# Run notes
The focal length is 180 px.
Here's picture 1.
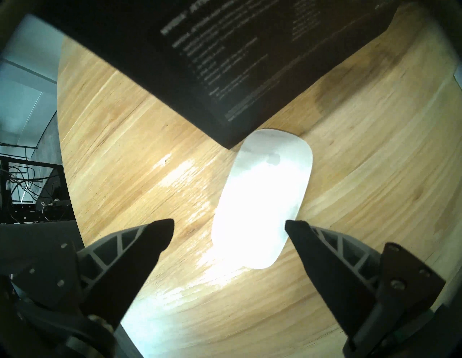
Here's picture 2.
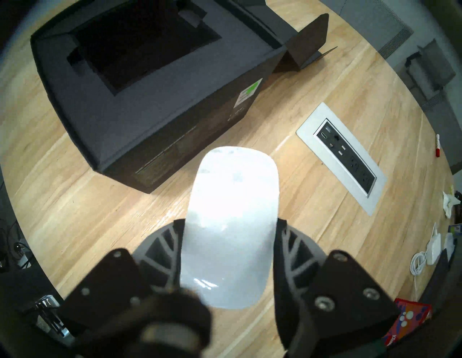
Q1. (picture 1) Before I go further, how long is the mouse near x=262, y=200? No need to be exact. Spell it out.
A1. eleven centimetres

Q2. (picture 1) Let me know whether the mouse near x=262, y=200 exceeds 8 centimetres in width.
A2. nope

